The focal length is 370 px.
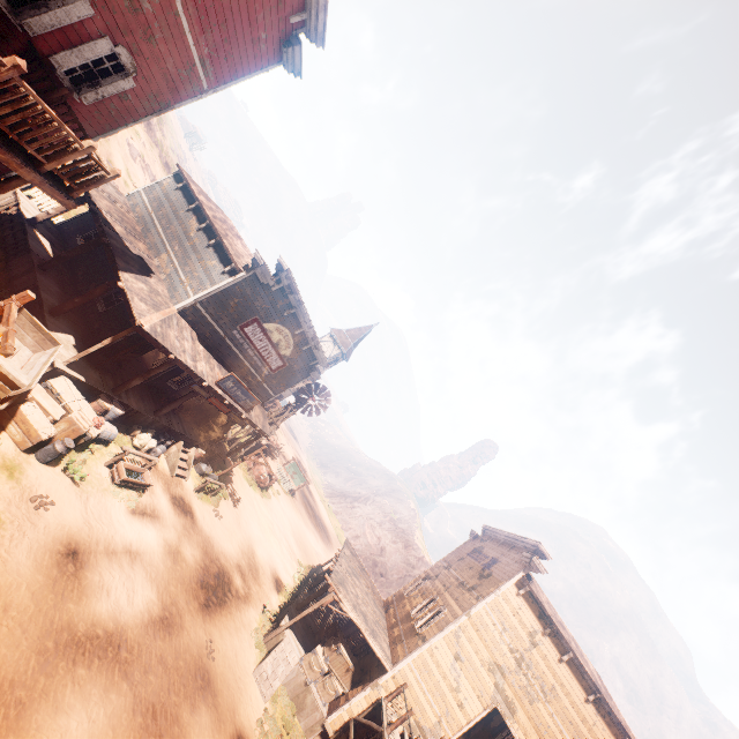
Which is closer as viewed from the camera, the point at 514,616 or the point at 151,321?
the point at 151,321

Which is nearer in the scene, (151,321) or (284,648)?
(151,321)

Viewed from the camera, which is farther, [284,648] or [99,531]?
[284,648]

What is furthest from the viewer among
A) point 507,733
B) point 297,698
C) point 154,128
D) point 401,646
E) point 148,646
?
point 154,128

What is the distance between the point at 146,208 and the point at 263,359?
875 centimetres

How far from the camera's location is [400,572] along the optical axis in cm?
5628

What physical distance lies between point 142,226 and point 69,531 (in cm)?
1286

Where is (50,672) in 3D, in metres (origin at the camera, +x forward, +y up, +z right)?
(7.31, -6.00, -6.32)

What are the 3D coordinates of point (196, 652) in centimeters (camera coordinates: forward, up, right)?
(1160, -890, -542)

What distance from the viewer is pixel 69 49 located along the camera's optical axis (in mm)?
8273

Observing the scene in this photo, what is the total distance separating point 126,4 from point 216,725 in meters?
18.5

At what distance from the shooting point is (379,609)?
21969 mm

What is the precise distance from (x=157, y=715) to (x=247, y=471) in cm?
1930

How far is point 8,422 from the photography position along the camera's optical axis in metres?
9.42

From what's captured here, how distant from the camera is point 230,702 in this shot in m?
11.8

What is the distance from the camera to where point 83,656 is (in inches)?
320

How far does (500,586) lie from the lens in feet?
54.9

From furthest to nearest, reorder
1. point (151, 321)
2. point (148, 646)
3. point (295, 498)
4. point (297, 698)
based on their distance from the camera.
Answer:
point (295, 498), point (297, 698), point (151, 321), point (148, 646)

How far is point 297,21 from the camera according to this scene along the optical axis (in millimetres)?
10602

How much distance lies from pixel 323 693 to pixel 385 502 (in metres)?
54.4

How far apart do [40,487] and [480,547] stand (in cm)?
2220

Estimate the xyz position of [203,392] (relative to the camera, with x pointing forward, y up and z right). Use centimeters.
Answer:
(1586, -97, -711)

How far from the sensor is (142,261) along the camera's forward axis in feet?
47.2
